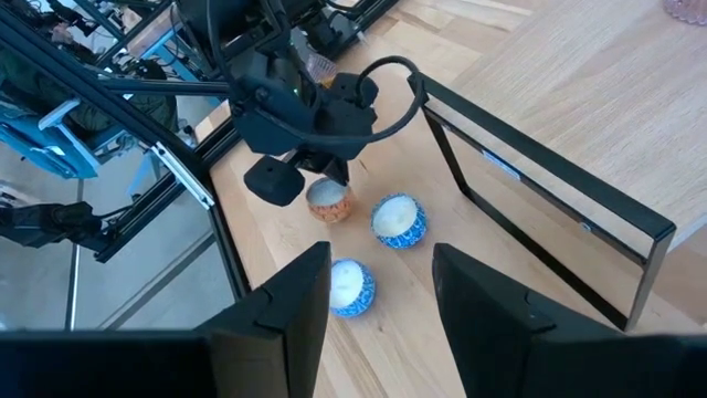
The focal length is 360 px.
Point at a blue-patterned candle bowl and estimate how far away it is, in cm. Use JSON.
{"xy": [399, 219], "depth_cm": 40.9}
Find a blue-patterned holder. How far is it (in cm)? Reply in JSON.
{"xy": [409, 238], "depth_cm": 39.4}
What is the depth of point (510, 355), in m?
0.065
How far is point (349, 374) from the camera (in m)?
0.376
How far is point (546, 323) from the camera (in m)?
0.061
